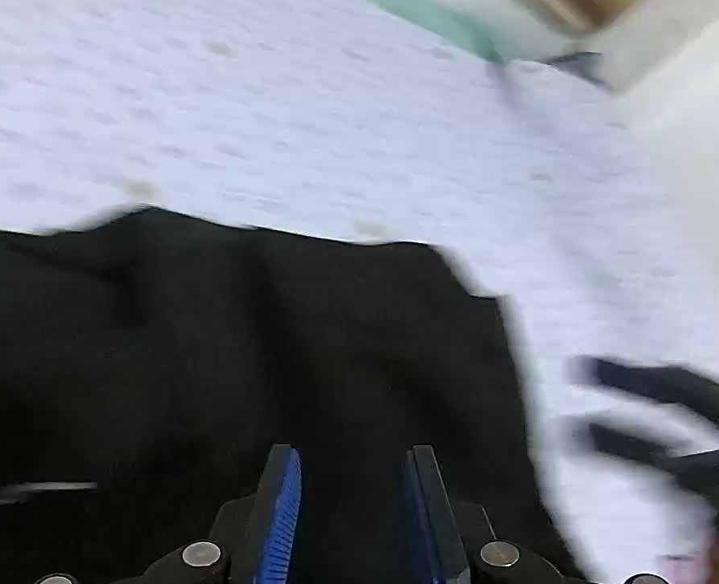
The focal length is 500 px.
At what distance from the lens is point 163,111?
398 mm

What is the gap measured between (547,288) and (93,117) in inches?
22.90

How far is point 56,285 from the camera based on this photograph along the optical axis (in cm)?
25.0

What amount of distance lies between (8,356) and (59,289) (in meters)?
0.051

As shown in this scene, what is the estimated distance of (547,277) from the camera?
0.668 m

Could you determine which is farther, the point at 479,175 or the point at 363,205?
the point at 479,175

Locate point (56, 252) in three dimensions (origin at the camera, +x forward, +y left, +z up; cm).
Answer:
(26.2, 18.3, 2.7)

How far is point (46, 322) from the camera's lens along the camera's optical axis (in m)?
0.237

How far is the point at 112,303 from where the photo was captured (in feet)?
0.861

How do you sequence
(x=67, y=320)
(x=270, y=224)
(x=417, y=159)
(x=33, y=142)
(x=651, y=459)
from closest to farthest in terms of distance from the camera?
(x=651, y=459) < (x=67, y=320) < (x=33, y=142) < (x=270, y=224) < (x=417, y=159)

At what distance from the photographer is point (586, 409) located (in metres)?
0.570

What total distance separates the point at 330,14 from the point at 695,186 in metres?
0.873

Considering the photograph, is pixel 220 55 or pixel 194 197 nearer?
pixel 194 197

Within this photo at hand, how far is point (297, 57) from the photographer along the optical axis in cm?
55.5

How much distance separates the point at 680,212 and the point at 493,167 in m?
0.457

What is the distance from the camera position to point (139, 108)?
1.256 ft

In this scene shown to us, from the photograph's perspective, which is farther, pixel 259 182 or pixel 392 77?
pixel 392 77

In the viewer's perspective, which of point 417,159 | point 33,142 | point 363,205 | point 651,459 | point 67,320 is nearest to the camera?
point 651,459

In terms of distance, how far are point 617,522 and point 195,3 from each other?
78.7 cm

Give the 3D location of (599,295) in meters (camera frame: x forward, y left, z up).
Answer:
(0.723, -0.379, -0.001)

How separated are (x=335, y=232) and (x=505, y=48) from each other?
0.721 metres

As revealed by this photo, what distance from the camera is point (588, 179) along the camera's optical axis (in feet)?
2.640

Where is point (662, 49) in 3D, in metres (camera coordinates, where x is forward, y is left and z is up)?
(0.824, -0.638, 0.527)
